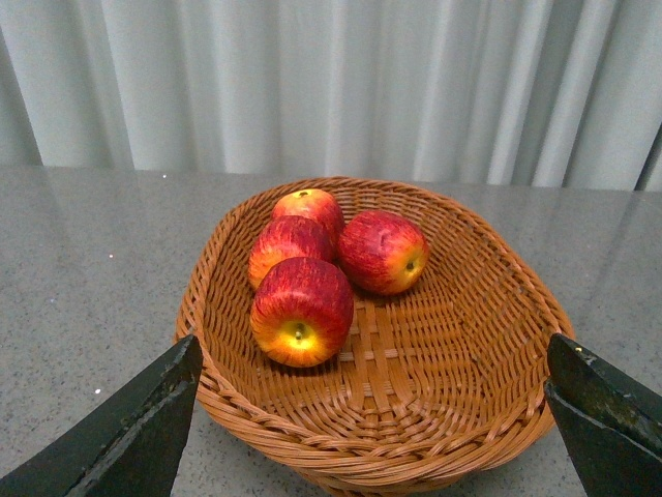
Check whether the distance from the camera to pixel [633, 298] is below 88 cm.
yes

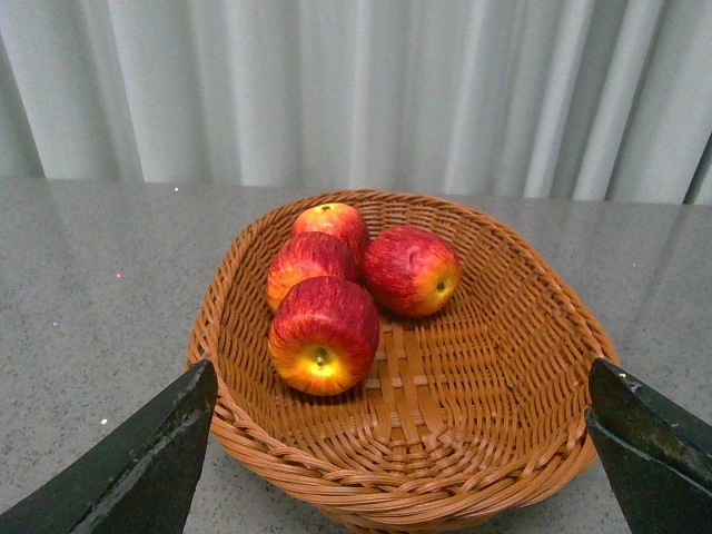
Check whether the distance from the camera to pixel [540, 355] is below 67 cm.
yes

